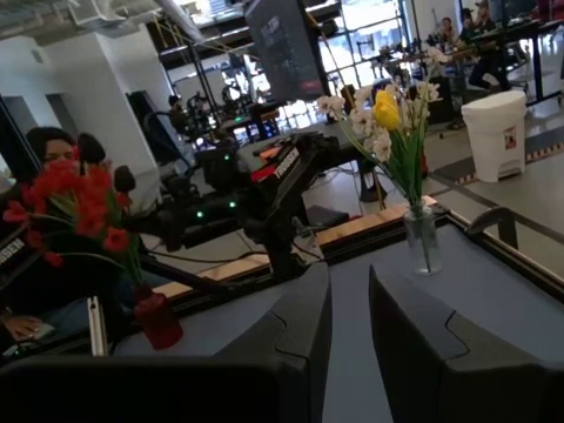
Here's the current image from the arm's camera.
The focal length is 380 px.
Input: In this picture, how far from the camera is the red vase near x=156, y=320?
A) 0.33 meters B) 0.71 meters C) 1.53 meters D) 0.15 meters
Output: B)
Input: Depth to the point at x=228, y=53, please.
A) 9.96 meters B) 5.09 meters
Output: B)
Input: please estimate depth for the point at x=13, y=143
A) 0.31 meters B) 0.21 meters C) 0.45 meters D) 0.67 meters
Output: D)
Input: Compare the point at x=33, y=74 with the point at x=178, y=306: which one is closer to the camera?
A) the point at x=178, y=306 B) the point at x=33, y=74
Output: A)
